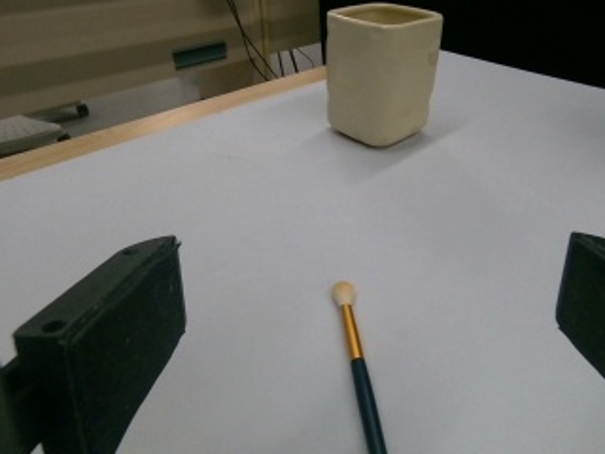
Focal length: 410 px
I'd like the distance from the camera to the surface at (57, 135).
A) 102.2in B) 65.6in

B

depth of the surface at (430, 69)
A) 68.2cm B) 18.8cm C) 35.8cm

C

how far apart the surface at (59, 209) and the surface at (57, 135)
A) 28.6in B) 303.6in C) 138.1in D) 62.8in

D

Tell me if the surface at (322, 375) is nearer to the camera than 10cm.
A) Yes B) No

B

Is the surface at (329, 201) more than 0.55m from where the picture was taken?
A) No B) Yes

A

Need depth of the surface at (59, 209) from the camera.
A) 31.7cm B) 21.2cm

A

